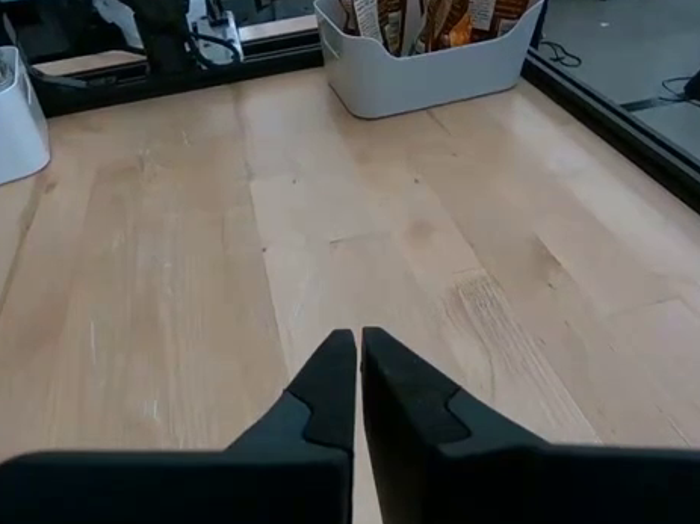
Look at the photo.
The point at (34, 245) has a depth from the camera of 14.5 in.
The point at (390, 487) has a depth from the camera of 3.1 in.
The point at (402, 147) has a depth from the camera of 17.4 in.
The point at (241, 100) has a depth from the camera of 20.9 in.
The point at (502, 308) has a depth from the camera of 12.0 in.
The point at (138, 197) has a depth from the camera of 16.1 in.
